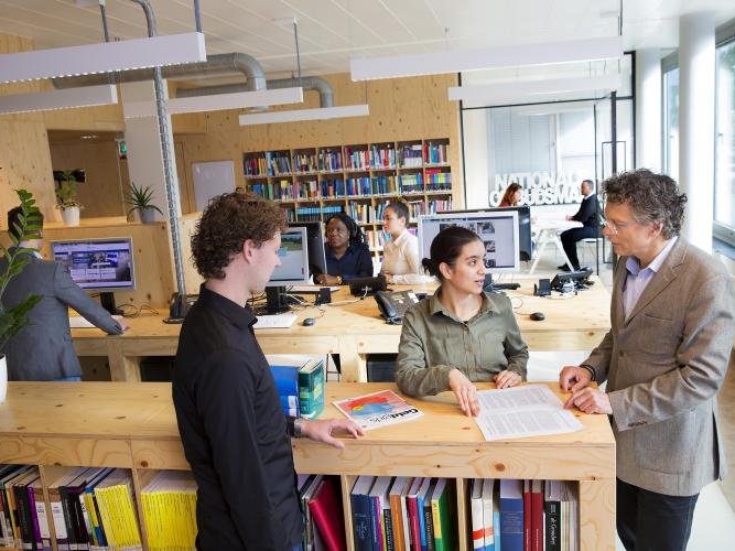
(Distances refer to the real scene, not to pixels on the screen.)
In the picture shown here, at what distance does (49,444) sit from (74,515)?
0.85 ft

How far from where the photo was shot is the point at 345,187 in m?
9.40

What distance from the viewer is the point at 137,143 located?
25.6 ft

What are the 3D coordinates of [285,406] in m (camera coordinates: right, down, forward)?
(-0.26, 0.41, 2.09)

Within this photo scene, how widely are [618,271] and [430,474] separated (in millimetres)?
918

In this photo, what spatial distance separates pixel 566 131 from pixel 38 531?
1265cm

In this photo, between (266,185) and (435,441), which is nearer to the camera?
(435,441)

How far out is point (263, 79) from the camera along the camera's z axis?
6.45m

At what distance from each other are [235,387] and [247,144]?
8.36m

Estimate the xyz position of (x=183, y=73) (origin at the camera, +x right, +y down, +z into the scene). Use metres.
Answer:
(-1.76, -1.93, 6.34)

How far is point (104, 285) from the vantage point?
14.5 ft

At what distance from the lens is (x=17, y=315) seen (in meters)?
2.39

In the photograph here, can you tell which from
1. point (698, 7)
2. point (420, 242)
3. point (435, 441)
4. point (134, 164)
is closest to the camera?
point (435, 441)

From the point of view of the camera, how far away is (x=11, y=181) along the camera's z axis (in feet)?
19.2

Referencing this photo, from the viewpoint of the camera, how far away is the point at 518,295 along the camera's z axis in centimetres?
423

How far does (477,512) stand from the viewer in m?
1.92

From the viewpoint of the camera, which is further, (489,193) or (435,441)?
(489,193)

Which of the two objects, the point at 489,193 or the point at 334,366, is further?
the point at 489,193

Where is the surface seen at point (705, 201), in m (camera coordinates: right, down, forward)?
(3.17, -0.70, 6.11)

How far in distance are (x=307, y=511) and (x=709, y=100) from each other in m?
5.77

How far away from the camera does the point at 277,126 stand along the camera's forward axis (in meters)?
9.31

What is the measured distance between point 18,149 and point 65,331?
3.40m

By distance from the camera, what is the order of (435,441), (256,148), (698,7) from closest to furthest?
(435,441) < (698,7) < (256,148)
